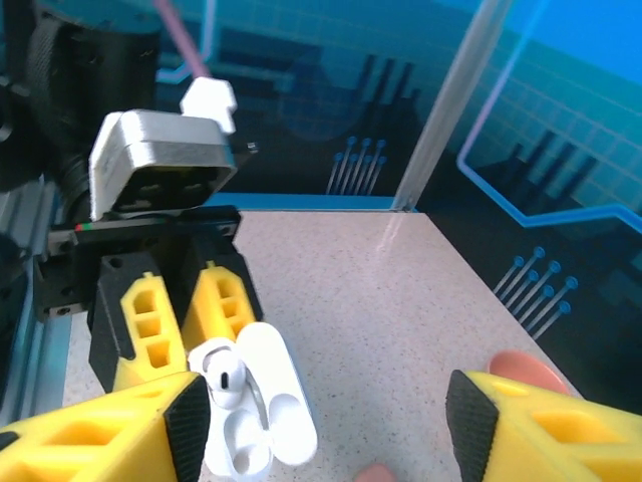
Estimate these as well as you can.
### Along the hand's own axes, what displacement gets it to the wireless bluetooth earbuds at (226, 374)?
Left: 40 mm, then down: 43 mm, then forward: 49 mm.

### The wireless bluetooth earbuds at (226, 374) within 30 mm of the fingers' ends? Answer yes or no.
No.

